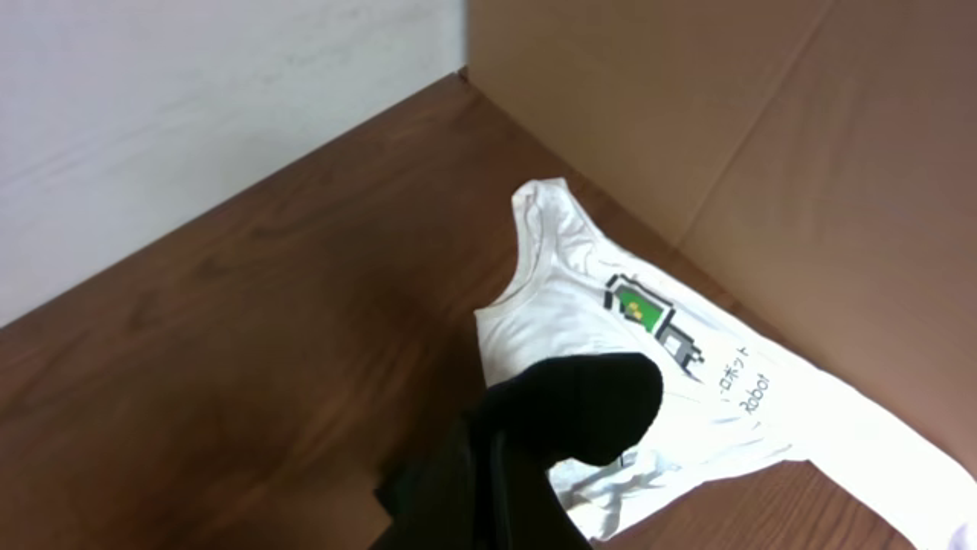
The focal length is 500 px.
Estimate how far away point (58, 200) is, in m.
0.511
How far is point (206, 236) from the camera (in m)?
0.623
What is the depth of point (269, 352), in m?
0.549
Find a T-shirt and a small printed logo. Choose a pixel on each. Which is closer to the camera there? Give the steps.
T-shirt: at (757, 411), depth ≈ 51.8 cm
Small printed logo: at (646, 307), depth ≈ 57.3 cm
Comparison: 51.8 < 57.3
Closer to the camera: T-shirt
